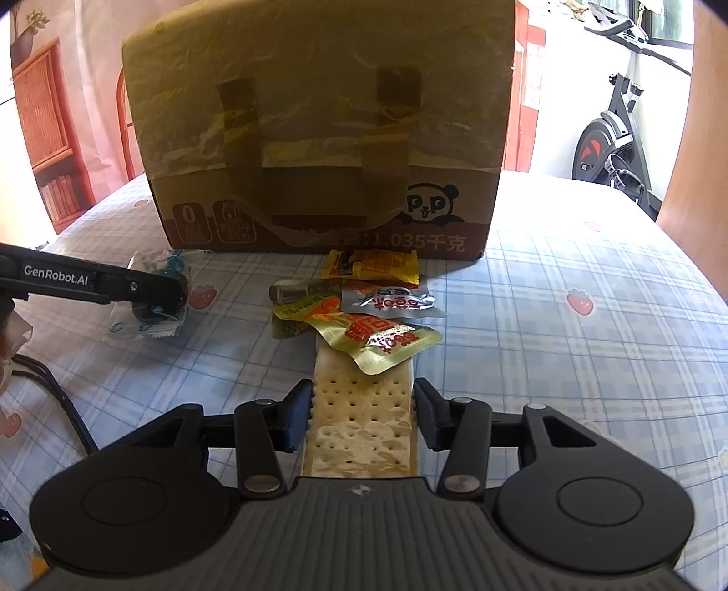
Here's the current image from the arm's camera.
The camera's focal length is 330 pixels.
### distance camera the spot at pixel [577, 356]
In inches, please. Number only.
7.3

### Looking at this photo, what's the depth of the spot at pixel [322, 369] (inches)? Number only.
5.5

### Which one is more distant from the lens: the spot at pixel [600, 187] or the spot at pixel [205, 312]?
spot at pixel [600, 187]

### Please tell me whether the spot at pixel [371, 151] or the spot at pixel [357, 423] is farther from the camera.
spot at pixel [371, 151]

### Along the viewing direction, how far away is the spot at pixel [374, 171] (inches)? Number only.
8.7

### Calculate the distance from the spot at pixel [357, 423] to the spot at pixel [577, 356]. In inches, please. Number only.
6.1

